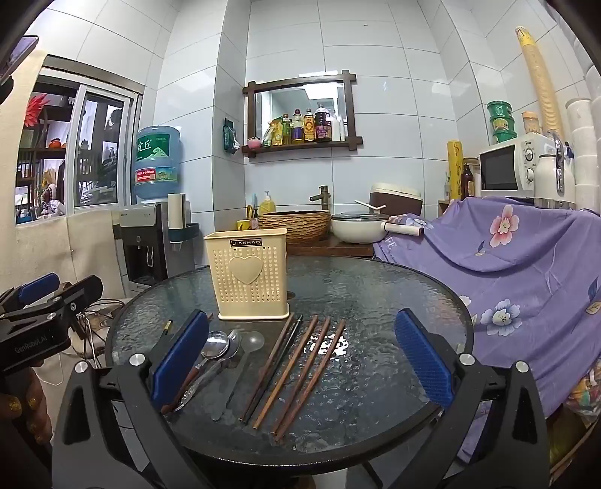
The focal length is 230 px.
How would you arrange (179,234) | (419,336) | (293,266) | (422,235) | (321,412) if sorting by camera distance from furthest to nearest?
(179,234), (422,235), (293,266), (321,412), (419,336)

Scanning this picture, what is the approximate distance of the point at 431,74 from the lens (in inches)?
43.49

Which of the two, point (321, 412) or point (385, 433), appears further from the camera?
point (321, 412)

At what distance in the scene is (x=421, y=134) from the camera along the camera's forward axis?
1.229 meters

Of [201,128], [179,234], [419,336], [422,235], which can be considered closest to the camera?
[419,336]

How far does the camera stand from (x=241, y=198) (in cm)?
147.2

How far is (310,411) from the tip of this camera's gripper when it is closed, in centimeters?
15.3

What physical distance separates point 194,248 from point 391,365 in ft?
3.992

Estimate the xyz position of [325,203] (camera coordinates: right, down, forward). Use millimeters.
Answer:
(151, -234, 1361)

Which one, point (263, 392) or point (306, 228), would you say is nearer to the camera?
point (263, 392)

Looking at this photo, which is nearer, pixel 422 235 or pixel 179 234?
pixel 422 235

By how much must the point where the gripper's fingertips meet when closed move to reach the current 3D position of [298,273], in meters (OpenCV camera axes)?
(-0.005, 0.053, 0.548)

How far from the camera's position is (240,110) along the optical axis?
136.8cm

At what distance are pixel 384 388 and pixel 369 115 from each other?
1488 millimetres

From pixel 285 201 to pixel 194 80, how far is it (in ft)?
3.302

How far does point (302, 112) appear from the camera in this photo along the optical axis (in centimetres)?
133.9

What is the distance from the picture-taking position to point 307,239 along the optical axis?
43.64 inches

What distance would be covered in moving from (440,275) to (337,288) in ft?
1.515

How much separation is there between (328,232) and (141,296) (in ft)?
3.165

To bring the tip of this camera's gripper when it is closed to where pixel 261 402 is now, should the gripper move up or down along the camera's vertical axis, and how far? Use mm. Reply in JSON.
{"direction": "down", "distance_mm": 138}

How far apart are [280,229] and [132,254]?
1.050 m

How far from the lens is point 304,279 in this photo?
61.6cm

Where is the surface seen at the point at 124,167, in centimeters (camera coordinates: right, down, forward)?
(-103.0, -44.6, 102.0)

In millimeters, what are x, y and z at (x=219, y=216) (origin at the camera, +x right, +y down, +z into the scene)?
(-444, -146, 1229)

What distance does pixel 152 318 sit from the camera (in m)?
0.387

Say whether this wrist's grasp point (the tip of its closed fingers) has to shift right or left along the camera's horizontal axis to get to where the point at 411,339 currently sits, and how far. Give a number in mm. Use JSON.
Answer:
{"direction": "right", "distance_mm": 51}

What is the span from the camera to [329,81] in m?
1.247
